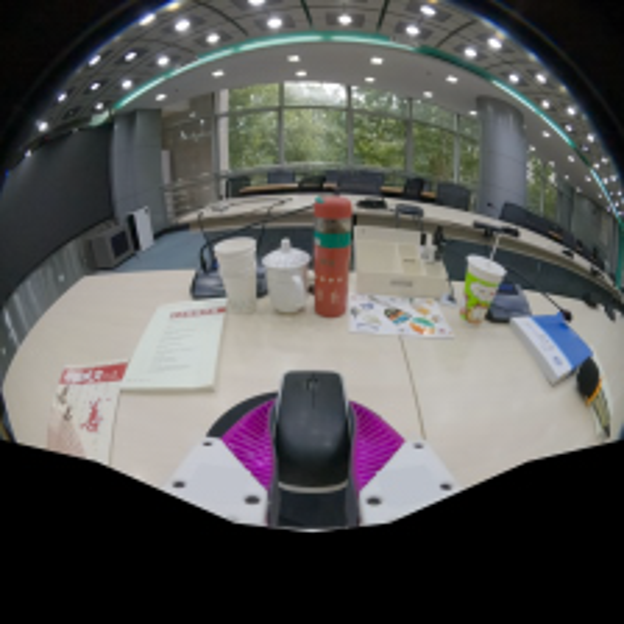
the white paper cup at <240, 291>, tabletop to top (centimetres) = 8.1
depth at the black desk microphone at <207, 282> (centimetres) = 54.9
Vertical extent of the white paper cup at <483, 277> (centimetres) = 13.5
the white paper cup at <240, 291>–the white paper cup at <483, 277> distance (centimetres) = 47.1
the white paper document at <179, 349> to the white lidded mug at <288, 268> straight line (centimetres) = 24.1
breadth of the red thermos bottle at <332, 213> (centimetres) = 5.3
